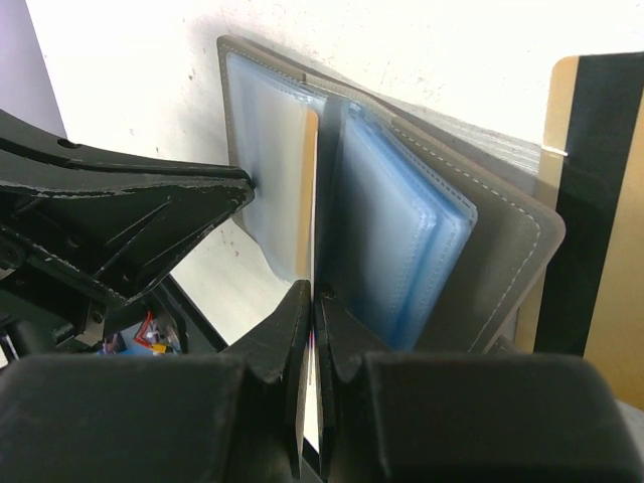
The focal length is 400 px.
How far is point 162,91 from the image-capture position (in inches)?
10.19

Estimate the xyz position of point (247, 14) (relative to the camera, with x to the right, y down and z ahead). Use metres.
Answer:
(-0.031, -0.096, 0.166)

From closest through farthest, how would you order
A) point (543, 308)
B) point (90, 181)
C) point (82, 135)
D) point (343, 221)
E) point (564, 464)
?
1. point (564, 464)
2. point (543, 308)
3. point (343, 221)
4. point (90, 181)
5. point (82, 135)

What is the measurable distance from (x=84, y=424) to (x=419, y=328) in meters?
0.09

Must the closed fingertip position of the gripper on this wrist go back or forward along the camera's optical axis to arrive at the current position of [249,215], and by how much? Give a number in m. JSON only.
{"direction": "forward", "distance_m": 0.068}

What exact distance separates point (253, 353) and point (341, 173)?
0.08 metres

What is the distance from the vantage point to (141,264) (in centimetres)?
18.8

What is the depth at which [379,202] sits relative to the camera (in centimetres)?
11.1

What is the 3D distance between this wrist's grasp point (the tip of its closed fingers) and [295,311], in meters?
0.04

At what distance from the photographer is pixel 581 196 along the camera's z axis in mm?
94

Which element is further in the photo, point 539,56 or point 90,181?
point 90,181

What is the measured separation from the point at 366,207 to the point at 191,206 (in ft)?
0.32

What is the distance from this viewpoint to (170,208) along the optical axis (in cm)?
18.0

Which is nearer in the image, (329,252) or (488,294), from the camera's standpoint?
(488,294)

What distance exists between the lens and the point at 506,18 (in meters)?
0.09

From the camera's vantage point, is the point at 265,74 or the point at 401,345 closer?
the point at 401,345

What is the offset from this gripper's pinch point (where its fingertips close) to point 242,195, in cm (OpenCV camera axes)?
(-3.4, -4.0, 4.1)

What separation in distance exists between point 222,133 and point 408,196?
14.9 centimetres

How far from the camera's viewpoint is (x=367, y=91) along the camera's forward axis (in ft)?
0.43

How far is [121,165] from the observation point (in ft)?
0.56

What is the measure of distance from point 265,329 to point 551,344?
0.08 meters

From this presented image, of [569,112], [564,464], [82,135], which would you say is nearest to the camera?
[564,464]

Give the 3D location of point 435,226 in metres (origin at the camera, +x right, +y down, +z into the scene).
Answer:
(0.027, -0.003, 0.092)

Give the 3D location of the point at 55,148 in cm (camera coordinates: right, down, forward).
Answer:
(-11.0, -3.8, 16.3)

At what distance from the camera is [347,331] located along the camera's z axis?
0.09 metres

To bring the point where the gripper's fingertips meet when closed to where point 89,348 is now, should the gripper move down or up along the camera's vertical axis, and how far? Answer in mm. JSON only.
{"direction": "down", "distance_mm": 30}

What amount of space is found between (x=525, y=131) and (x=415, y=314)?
0.06 metres
